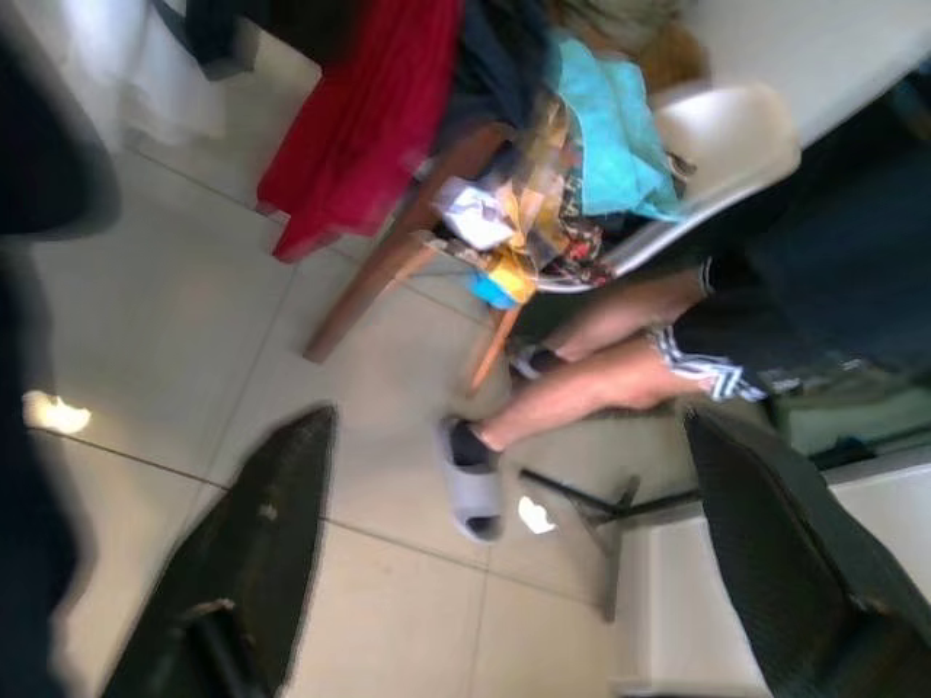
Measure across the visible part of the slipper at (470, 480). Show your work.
Physical size ≈ 10.3 cm
Edges: (446, 486), (500, 473)
Size in the image = √((500 - 446)² + (486 - 473)²) = 56 px
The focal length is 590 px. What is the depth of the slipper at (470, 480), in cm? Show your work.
Depth = focal length · physical size / size in the image = 590 · 10.3 / 56 = 108.5 cm
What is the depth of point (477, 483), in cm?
105.7
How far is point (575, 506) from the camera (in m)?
1.16
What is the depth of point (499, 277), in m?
0.90
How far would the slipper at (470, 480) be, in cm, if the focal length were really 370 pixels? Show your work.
Depth = focal length · physical size / size in the image = 370 · 10.3 / 56 = 68.1 cm
